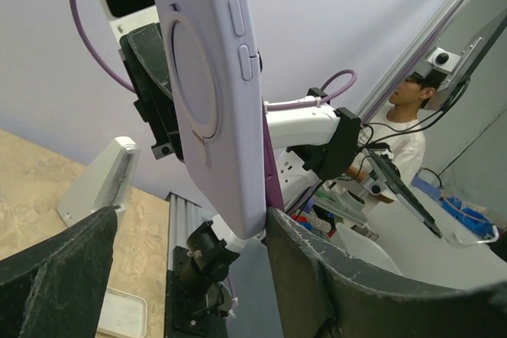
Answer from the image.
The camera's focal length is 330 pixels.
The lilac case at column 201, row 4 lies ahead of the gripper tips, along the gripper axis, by 20 millimetres.
